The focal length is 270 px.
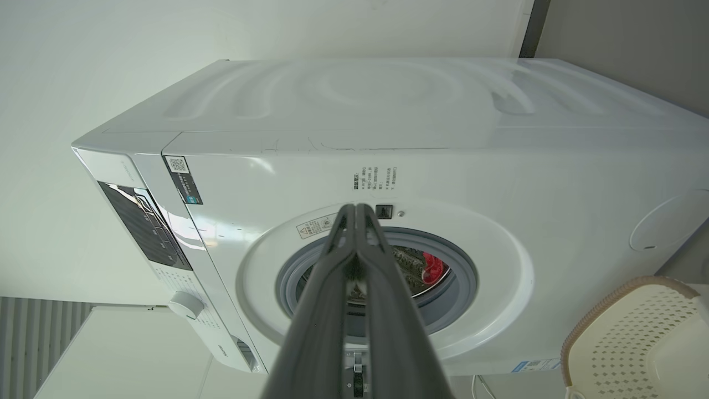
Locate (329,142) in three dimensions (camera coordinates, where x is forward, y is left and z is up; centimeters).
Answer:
(29.8, 2.5, 5.8)

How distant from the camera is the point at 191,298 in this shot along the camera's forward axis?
46.8cm

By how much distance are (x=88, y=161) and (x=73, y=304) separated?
1.838 meters

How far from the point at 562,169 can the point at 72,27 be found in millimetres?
1155

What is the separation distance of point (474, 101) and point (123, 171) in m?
0.474

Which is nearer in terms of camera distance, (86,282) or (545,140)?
(545,140)

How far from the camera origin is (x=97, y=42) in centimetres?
72.7

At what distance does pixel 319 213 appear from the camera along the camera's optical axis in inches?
14.00

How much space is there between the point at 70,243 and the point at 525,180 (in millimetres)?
1742

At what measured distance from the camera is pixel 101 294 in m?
1.418

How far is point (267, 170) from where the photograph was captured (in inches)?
11.72

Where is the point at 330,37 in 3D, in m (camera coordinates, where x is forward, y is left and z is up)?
(0.745, 0.059, 0.430)

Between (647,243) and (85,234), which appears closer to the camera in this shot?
(647,243)

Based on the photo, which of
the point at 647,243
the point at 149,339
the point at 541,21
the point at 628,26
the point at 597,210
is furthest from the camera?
the point at 149,339

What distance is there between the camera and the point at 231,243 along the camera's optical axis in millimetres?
371

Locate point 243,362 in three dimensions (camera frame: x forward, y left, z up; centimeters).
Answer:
(62.4, 25.0, -38.6)

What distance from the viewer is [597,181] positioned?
0.308 meters

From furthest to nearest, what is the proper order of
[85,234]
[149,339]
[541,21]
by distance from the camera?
[149,339], [85,234], [541,21]

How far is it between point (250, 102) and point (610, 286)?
0.644 metres

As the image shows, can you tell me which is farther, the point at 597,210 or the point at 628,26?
the point at 628,26

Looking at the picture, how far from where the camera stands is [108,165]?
313 millimetres

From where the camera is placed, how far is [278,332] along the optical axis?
0.547 meters

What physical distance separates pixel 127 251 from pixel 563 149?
153.4 centimetres
